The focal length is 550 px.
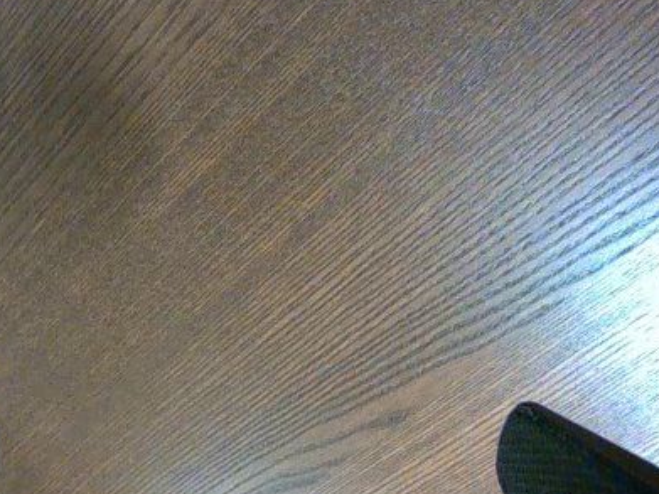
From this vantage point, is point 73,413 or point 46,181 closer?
point 46,181

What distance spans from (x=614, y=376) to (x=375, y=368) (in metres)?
0.09

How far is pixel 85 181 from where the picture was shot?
219 millimetres

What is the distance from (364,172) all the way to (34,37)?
0.14 metres

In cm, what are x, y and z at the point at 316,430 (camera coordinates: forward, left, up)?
(24.7, 0.7, -8.1)

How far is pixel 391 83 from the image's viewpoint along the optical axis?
0.21 metres

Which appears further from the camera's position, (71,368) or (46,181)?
(71,368)

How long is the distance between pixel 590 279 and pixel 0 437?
27.7 centimetres

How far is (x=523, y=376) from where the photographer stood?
0.24 meters

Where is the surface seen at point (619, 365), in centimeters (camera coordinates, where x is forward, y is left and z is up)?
(23.5, -11.2, -4.6)

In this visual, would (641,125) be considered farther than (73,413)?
No

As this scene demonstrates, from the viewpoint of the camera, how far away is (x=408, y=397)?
0.24m

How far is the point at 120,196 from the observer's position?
220 millimetres

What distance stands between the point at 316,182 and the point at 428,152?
44 millimetres

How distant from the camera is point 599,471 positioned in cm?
7.7

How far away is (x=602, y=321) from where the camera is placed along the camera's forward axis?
0.23 meters

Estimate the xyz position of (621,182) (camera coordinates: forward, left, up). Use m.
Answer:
(0.216, -0.105, 0.024)

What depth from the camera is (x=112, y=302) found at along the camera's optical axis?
0.23m

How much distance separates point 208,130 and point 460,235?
0.11 meters

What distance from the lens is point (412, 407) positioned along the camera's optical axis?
243mm

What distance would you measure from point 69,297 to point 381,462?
157mm
